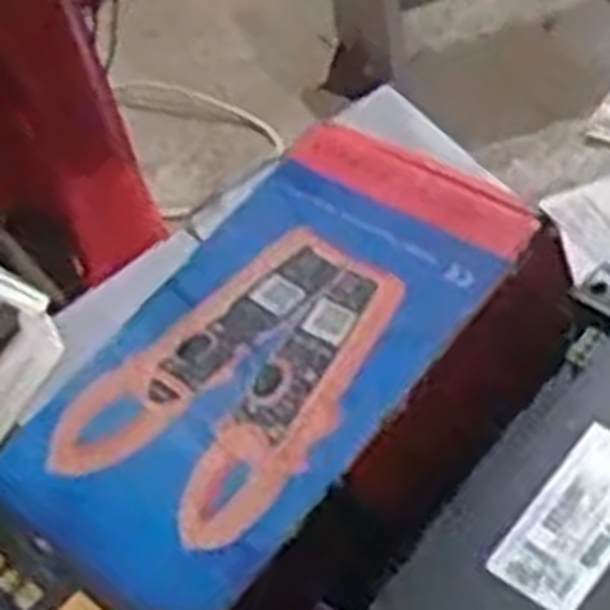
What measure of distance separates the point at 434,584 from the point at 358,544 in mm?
31

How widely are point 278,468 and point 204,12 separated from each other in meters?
1.312

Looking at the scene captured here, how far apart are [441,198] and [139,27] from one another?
3.796ft

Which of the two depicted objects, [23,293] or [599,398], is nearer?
[599,398]

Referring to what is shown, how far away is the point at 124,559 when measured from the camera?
1.648 feet

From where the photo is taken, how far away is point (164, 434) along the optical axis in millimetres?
525

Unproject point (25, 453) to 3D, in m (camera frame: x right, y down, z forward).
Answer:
(-0.108, 0.056, 0.547)

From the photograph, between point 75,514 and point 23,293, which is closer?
point 75,514

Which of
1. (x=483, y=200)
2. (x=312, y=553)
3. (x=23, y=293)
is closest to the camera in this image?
(x=312, y=553)

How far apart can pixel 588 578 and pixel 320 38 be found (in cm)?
115.4

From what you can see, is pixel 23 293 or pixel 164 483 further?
pixel 23 293

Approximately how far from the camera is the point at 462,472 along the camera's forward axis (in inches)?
20.32

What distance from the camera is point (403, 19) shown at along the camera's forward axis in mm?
1343

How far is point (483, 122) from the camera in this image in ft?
4.859

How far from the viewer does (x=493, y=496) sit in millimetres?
490

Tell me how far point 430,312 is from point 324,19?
3.518ft

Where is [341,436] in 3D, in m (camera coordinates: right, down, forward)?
(0.013, 0.046, 0.501)

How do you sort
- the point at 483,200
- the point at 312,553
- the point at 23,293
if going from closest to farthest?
the point at 312,553, the point at 483,200, the point at 23,293

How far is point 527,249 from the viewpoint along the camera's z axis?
0.520 m

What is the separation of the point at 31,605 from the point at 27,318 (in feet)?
0.470

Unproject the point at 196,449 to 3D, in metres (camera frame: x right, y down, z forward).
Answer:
(-0.039, 0.052, 0.516)

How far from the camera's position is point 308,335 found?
0.532 m

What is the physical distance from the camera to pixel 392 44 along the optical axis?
1.349 metres
